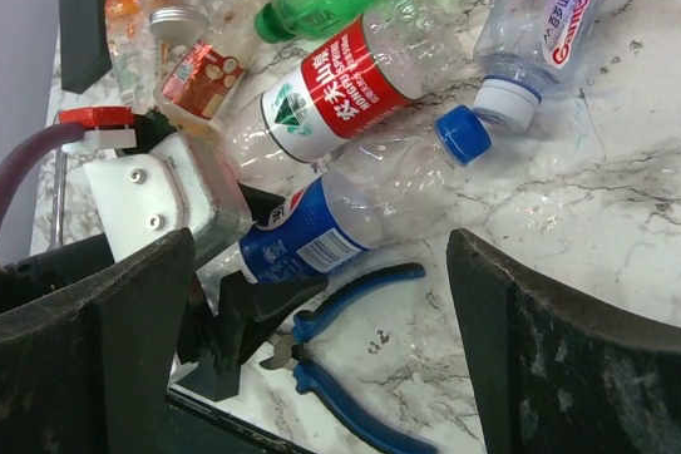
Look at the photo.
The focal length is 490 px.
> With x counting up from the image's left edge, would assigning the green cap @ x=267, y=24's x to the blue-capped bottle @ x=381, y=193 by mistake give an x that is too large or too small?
Too small.
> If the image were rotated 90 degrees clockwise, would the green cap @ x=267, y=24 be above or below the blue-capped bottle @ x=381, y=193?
Above.
